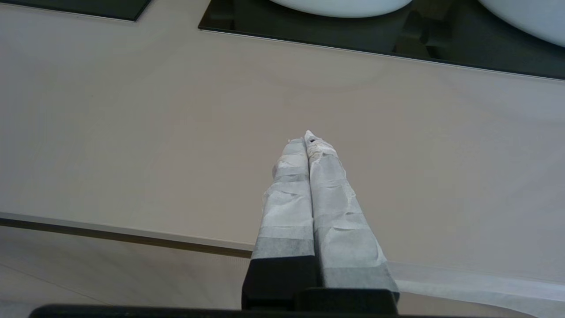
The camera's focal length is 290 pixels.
(1) Not the pixel distance, the real one: how far is the spot at pixel 490,167 from the bare table @ 133,133? (in inches) Just the number.
Solution: 13.7
(2) Would you say the spot at pixel 552,113 is behind the spot at pixel 268,144, depth-wise, from the camera's view? Answer yes or no.
Solution: Yes
(3) how far away is the bare table @ 133,133 from the camera in this shot
(in inches) Just the number.
Solution: 10.6
(4) Need the closer of the spot at pixel 388,149 and the spot at pixel 541,22 to the camera.
Solution: spot at pixel 388,149
(5) What is the distance between the camera and the spot at pixel 490,167? (in inches) Just the number.
Solution: 10.9
(6) How far back from the lens is the spot at pixel 99,265? (in inches) Just the number.
Solution: 8.5
